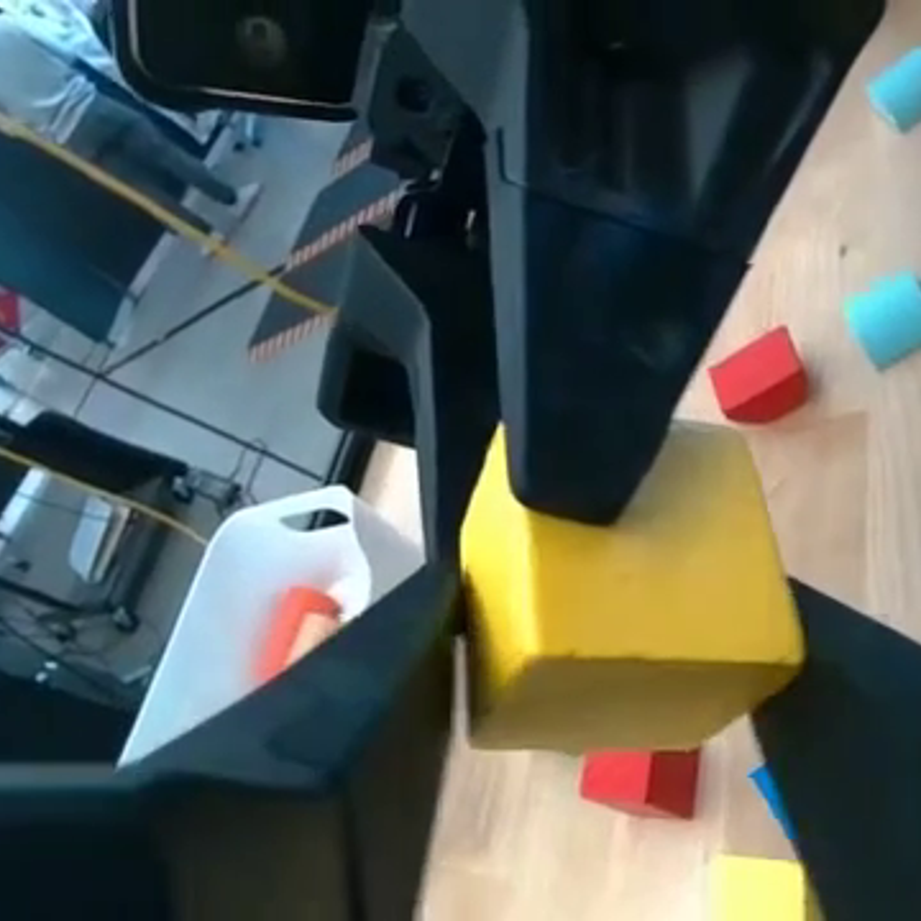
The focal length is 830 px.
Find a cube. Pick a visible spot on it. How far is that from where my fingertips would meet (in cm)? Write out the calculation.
Where the fingertips would meet: pixel (605, 613), depth ≈ 11.0 cm
Cube: pixel (638, 781), depth ≈ 28.5 cm
Forward = object depth - fingertip depth = 28.5 - 11.0 = 17.5 cm
Right of the fingertips ≈ 2.8 cm
Down from the fingertips ≈ 8.9 cm
Straight-line distance = √(forward² + right² + down²) = √(17.5² + 2.8² + 8.9²) = 19.8 cm
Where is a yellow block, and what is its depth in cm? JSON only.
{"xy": [633, 648], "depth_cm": 8.1}
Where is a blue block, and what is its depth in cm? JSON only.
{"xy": [912, 88], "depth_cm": 38.5}
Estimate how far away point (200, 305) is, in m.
4.119
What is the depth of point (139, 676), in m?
2.537
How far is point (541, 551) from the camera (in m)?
0.085
